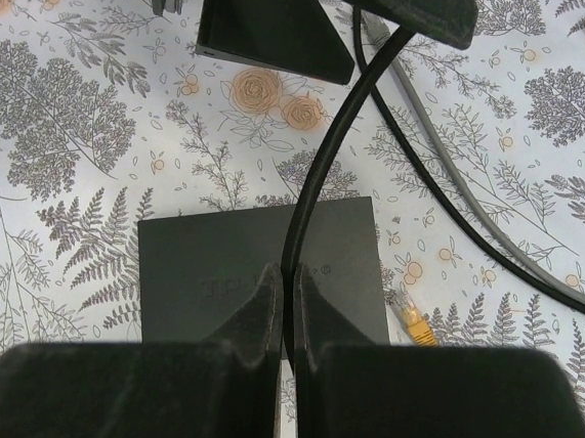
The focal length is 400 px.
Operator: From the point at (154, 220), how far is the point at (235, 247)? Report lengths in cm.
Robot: 5.8 cm
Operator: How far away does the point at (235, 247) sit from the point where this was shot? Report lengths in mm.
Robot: 266 mm
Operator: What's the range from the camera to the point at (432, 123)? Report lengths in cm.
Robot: 29.9 cm
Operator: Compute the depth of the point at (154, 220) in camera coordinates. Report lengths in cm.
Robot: 27.1 cm
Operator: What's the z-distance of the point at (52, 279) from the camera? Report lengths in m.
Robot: 0.294 m
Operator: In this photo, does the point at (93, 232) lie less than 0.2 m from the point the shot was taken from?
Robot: no
